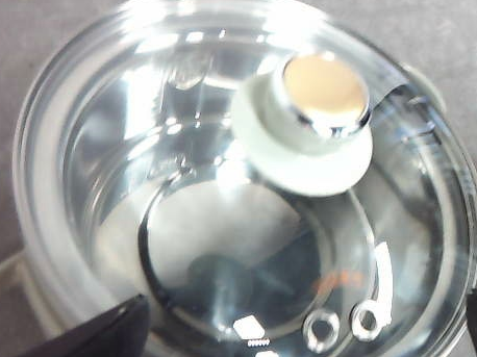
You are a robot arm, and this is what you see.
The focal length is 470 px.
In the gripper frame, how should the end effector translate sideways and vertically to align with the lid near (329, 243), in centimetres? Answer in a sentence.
Move 1.6cm to the right and 7.4cm down.
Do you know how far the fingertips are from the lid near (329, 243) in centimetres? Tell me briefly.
22.1cm away.
